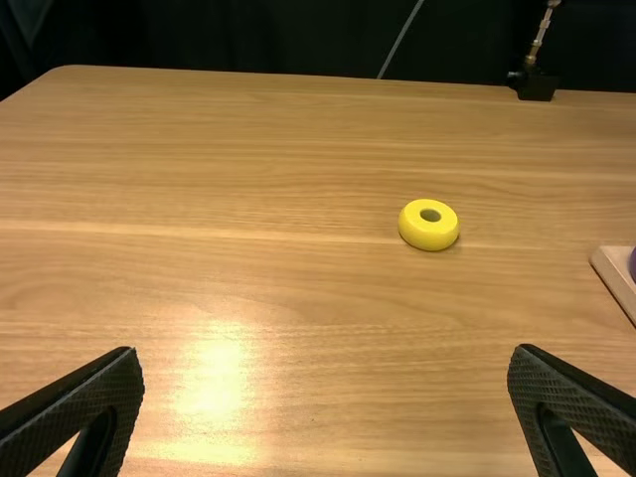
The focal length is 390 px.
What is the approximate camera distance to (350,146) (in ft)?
1.393

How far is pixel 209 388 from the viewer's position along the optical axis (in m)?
0.217

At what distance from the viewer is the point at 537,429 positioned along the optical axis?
71 mm

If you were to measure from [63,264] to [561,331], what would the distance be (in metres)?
0.352

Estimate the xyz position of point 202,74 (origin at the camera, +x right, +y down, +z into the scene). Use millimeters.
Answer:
(-174, -238, 565)

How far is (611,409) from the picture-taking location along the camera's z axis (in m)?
0.060

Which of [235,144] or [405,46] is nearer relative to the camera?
[235,144]

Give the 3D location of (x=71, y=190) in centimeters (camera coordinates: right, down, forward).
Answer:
(-22.6, -4.2, 34.8)

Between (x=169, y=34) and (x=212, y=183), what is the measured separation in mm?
440

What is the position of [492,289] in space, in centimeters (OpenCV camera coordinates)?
(12.3, 3.8, 28.0)

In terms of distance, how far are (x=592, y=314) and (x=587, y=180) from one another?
0.625 feet

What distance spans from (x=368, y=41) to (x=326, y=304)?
555mm

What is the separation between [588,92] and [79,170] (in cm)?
67.5

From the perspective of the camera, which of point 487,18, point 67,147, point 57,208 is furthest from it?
point 487,18

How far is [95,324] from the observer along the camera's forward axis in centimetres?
24.5

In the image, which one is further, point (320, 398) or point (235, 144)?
point (235, 144)

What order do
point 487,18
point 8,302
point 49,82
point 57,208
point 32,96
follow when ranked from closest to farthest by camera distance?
point 8,302, point 57,208, point 32,96, point 49,82, point 487,18

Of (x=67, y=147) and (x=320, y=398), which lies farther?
(x=67, y=147)

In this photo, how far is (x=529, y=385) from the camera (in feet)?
0.242

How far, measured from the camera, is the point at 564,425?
6.5 cm

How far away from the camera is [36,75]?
616 millimetres

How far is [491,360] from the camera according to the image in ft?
0.778

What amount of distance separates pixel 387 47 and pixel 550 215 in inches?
17.88
